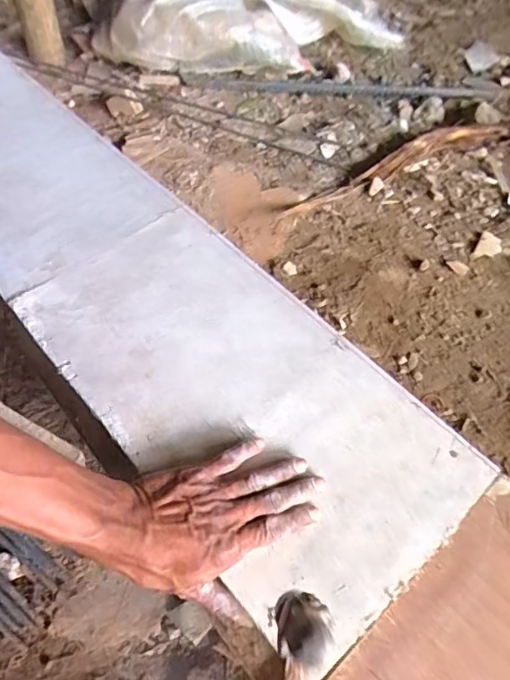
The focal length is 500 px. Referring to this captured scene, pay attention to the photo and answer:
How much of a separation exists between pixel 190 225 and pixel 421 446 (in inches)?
14.69

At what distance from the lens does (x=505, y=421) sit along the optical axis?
653mm

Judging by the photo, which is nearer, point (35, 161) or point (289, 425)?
point (289, 425)

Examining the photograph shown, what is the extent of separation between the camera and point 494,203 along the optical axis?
0.885 metres

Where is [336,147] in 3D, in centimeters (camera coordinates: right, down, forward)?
(16.2, -38.4, 98.1)

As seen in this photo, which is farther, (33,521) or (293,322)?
(293,322)

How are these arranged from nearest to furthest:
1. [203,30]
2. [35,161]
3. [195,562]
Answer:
[195,562], [35,161], [203,30]

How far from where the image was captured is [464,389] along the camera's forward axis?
683 mm

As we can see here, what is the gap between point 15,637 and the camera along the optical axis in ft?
1.653

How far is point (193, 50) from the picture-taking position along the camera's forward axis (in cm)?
105.8

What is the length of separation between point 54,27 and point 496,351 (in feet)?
3.615

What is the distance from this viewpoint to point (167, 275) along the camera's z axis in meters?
0.574

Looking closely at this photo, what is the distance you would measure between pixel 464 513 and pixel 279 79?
3.317 ft

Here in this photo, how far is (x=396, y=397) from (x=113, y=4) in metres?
1.145

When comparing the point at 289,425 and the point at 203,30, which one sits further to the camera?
the point at 203,30

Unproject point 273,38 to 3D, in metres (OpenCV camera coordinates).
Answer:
(0.040, -0.667, 1.079)

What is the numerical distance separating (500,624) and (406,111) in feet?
3.180

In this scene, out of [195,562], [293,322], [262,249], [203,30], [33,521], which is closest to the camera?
[33,521]

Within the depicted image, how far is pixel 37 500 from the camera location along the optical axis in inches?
12.91

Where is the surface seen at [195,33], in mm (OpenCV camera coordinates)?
(-129, -658, 1048)

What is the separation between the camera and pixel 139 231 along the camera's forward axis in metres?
0.619

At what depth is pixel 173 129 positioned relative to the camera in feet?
3.357

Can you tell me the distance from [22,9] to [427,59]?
905 millimetres
